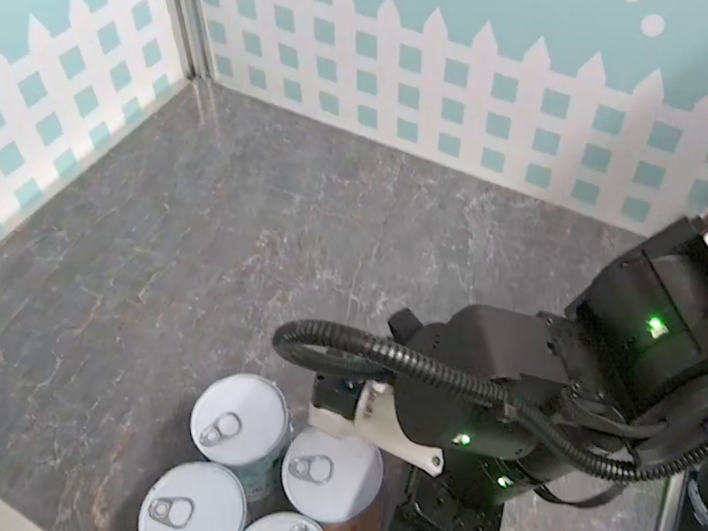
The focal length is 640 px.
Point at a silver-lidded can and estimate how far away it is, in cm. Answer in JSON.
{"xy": [239, 416], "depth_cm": 50.3}
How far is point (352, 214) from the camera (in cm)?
73.4
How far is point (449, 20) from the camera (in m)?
0.713
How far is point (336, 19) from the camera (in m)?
0.787
